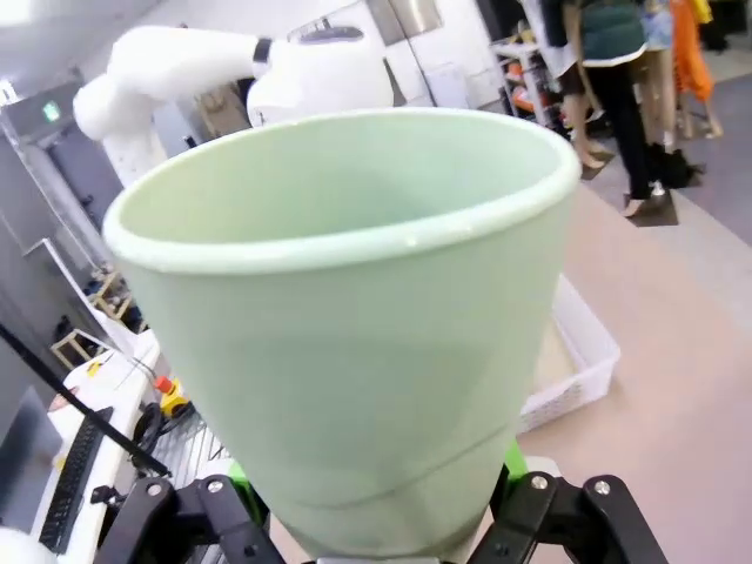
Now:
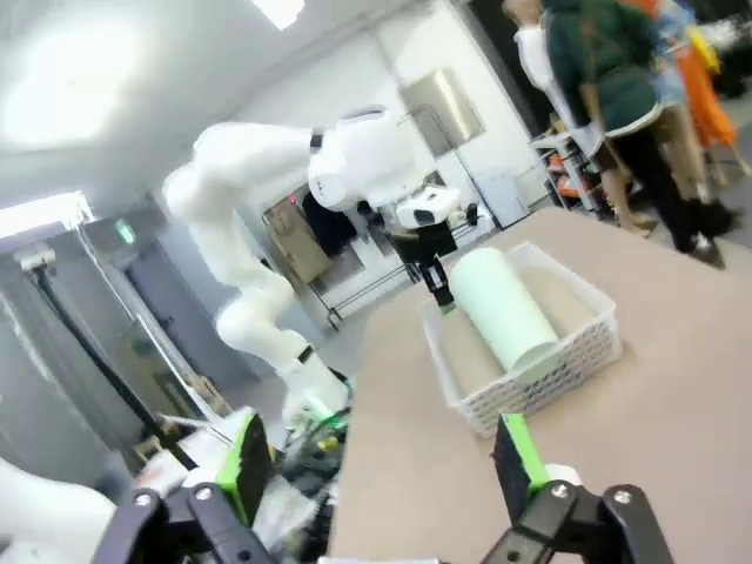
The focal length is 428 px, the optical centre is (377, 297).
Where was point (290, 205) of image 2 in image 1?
[225, 85]
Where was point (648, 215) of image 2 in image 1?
[604, 146]
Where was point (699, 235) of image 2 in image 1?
[657, 183]
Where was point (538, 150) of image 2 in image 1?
[498, 56]
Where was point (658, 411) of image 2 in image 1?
[641, 479]
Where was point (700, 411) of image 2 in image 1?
[684, 492]
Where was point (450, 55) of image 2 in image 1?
out of view
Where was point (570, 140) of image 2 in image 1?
[536, 54]
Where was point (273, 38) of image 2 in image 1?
out of view
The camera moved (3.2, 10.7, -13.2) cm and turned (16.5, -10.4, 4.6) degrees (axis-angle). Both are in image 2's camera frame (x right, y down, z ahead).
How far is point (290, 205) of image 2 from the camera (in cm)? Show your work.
In image 1: (225, 85)
Lens distortion: too large to triangulate
Depth ≈ 408.4 cm
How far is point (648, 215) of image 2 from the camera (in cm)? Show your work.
In image 1: (604, 146)
Lens distortion: too large to triangulate
Depth ≈ 240.9 cm
